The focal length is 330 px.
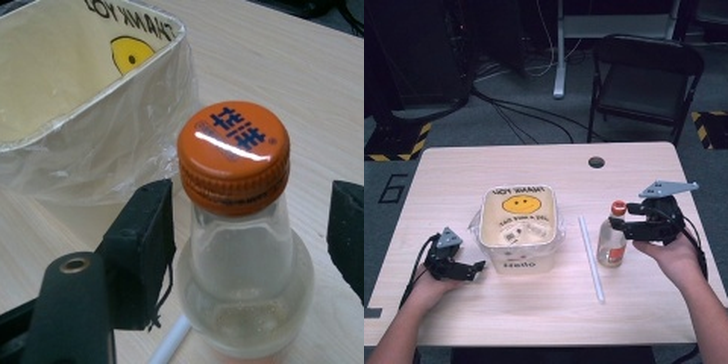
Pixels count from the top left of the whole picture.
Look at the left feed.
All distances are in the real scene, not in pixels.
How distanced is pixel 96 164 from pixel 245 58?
1.004ft

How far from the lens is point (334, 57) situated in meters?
0.416

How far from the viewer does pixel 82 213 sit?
0.298 meters

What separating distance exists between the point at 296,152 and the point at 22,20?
27.7 centimetres

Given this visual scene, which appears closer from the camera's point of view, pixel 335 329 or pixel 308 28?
pixel 335 329

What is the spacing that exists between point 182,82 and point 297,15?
169.0 cm

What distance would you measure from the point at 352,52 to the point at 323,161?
0.202 metres

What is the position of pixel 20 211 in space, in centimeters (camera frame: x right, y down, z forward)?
(-15.8, 2.9, 34.7)

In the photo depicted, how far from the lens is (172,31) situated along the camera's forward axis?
0.822ft

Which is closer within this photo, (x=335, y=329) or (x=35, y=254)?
(x=335, y=329)

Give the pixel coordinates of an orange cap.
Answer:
(232, 155)

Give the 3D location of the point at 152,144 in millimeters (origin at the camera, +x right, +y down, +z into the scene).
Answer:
(-21, -28, 251)

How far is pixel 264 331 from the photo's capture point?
137mm

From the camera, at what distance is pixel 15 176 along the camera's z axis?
0.656 feet

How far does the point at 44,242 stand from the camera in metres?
0.320

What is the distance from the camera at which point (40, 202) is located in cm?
34.9

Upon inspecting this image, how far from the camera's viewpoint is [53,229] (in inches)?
12.85

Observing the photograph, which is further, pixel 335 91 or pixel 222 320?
pixel 335 91
